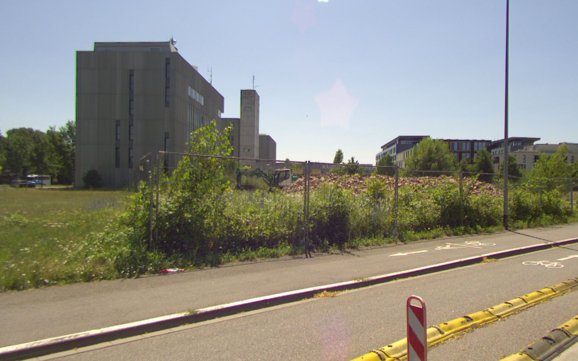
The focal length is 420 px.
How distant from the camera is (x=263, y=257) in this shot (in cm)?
826

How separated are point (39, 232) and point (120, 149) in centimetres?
6929

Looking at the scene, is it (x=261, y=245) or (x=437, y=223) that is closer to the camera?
(x=261, y=245)

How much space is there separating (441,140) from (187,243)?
2369 inches

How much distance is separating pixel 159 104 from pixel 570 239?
71157 mm

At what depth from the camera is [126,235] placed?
7448 mm

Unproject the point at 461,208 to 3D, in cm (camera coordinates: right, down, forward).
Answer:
(574, 91, 1390)

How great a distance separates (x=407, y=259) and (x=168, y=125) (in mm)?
71048

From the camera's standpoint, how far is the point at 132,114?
75.2m

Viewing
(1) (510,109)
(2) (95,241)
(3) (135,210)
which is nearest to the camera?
(2) (95,241)

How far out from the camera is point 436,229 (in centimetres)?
1231

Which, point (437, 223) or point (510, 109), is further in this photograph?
point (510, 109)

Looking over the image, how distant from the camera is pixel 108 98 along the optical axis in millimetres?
75537

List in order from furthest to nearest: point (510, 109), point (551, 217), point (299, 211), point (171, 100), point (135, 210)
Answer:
point (171, 100) > point (551, 217) > point (510, 109) > point (299, 211) > point (135, 210)

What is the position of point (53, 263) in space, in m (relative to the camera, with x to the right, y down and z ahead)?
(-3.48, 1.19, 6.38)

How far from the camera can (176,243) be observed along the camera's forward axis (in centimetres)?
798

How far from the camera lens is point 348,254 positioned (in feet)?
29.5

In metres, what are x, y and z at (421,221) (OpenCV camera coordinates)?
(4.08, 1.21, 12.81)

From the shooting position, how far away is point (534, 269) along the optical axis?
320 inches

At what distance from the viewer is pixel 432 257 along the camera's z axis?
8829mm

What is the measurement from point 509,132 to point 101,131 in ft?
240

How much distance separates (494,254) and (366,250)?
116 inches
